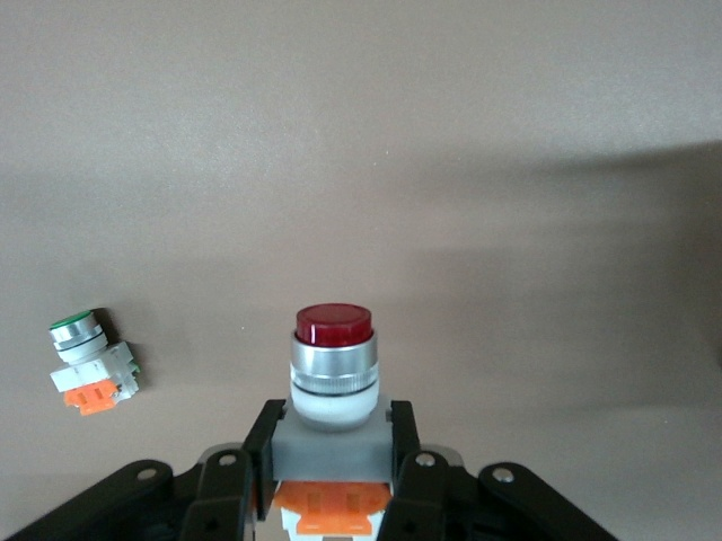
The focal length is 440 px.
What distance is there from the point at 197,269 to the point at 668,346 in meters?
0.316

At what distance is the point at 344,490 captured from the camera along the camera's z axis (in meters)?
0.134

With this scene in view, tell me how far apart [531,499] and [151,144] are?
0.270 m

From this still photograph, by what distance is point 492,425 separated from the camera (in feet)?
1.015

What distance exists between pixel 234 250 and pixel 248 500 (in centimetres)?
20.1

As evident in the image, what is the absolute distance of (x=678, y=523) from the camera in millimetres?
327

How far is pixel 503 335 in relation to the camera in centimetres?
29.1

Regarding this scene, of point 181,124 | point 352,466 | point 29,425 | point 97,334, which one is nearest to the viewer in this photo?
point 352,466

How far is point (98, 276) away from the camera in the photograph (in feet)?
0.945

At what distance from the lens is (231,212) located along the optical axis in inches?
10.81

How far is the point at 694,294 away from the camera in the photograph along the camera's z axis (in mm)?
280

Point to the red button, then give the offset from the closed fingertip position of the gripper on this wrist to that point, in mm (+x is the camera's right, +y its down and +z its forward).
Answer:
[334, 372], offset (2, -34, -37)

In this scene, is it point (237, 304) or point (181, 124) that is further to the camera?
point (237, 304)

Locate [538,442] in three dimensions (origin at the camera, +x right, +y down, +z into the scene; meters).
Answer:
(0.125, 0.120, 0.312)

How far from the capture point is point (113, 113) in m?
0.261

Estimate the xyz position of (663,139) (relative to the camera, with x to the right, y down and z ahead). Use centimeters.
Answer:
(17.7, -8.1, 25.6)

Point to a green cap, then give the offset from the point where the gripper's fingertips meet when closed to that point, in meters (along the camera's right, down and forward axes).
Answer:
(71, 320), offset (-0.176, -0.033, 0.111)

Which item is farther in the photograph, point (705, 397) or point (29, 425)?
point (29, 425)

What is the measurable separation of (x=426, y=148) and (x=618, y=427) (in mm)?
238
